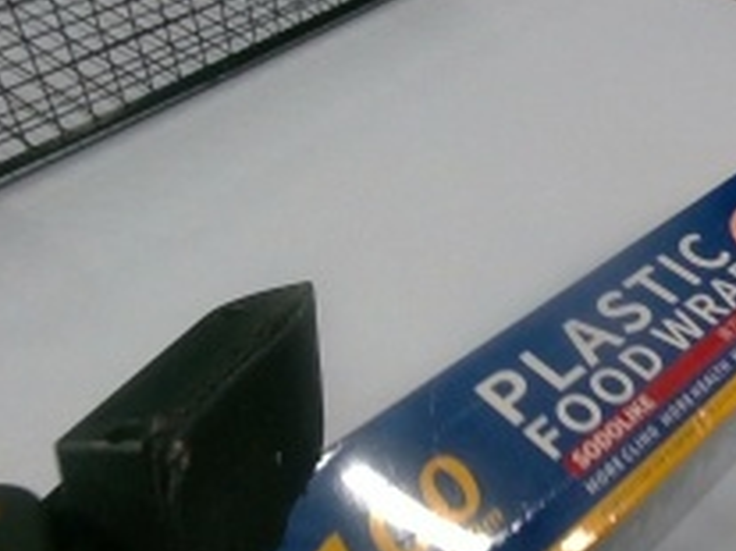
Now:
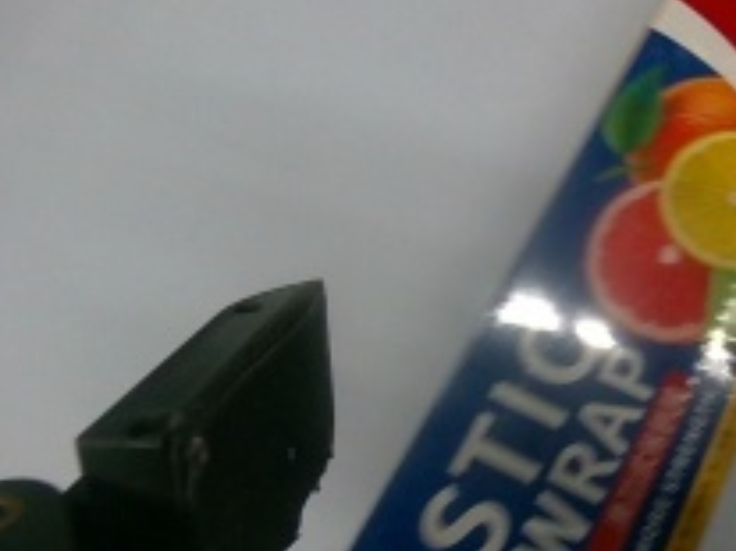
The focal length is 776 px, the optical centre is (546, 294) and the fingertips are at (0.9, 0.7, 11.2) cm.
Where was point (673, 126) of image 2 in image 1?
out of view
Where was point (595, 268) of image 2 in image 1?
[735, 223]
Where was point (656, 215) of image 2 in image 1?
out of view
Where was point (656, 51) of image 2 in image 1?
out of view
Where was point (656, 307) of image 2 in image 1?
out of view
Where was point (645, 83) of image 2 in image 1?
out of view
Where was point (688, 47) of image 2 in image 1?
out of view
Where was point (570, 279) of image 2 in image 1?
[717, 224]
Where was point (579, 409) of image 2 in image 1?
[711, 279]
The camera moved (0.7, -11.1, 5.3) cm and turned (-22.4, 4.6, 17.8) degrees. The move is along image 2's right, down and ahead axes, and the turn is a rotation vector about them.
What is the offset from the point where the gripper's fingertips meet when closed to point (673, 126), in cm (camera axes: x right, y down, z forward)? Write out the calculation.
Match in image 1: out of view, so can't triangulate
Depth ≈ 15.9 cm
Right of the camera = (x − centre x) × depth ÷ focal length = (673 − 546) × 15.9 ÷ 776 = 2.6 cm
Down from the camera = (y − centre y) × depth ÷ focal length = (126 − 294) × 15.9 ÷ 776 = -3.4 cm
From the fingertips = (right, down, depth) − fingertips = (2.6, -3.4, 15.9) − (0.9, 0.7, 11.2) = (1.7, -4.1, 4.7) cm
Between the fingers? no
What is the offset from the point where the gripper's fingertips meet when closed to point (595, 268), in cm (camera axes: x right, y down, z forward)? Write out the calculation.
Match in image 1: (735, 223)
Lens distortion: small
With the camera's turn undone = (735, 223) rotated by (22.4, -4.6, -17.8) degrees = (606, -158)
Shift in y = -158 − 268 = -426 px
Pixels from centre = -158 − 294 = -452 px
Depth = (focal length × move down − pixels from centre × move ahead) ÷ shift = (776 × (-11.1) − (-452) × 5.3) ÷ (-426) = (-8613.6 − (-2395.6)) ÷ (-426) = -6218 ÷ (-426) = 14.6 cm
Right of the camera = (x − centre x) × depth ÷ focal length = (595 − 546) × 14.6 ÷ 776 = 0.9 cm
Down from the camera = (y − centre y) × depth ÷ focal length = (268 − 294) × 14.6 ÷ 776 = -0.5 cm
From the fingertips = (right, down, depth) − fingertips = (0.9, -0.5, 14.6) − (0.9, 0.7, 11.2) = (0.0, -1.2, 3.4) cm
Between the fingers? no
